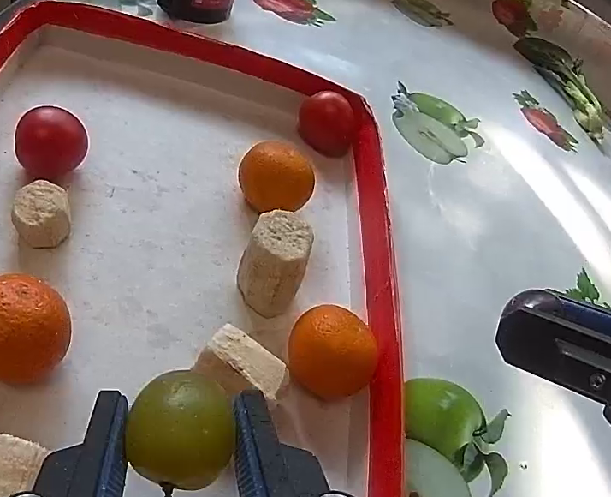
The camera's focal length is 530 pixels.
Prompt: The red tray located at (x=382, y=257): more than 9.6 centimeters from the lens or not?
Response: yes

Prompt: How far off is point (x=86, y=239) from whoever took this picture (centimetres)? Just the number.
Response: 20.3

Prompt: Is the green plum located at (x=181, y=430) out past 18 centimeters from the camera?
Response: no

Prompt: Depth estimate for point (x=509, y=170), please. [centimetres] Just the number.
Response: 38.4

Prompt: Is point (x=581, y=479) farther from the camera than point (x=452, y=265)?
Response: no

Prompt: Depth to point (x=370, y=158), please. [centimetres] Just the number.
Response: 28.0

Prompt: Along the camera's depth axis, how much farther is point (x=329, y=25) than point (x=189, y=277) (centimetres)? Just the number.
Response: 22.7

